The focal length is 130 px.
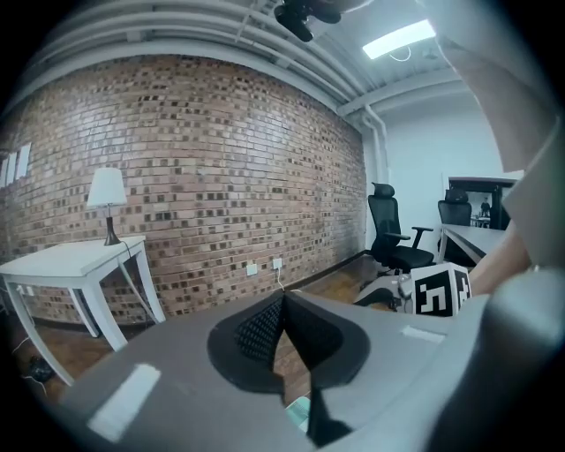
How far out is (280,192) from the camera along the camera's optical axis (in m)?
1.19

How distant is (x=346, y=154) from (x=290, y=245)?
1.65 meters

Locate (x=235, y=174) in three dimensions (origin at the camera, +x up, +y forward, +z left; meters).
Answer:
(0.380, 0.949, 0.354)

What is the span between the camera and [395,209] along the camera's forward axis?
1.27 m

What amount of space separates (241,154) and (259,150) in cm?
17.4

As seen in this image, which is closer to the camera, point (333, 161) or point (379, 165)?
point (333, 161)

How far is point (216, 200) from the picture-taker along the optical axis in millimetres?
893

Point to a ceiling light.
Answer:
[399, 40]

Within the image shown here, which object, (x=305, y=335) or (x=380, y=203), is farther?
(x=380, y=203)

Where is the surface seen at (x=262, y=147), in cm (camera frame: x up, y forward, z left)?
(66.0, 105.2, 16.5)

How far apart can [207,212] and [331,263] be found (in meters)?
1.60

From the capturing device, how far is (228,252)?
0.96m

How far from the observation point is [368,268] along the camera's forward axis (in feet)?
5.61

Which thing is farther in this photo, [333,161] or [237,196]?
[333,161]

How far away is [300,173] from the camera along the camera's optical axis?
130.0cm

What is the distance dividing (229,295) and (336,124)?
2523mm

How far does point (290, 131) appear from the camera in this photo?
119.2 centimetres

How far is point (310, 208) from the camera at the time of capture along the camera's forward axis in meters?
1.41
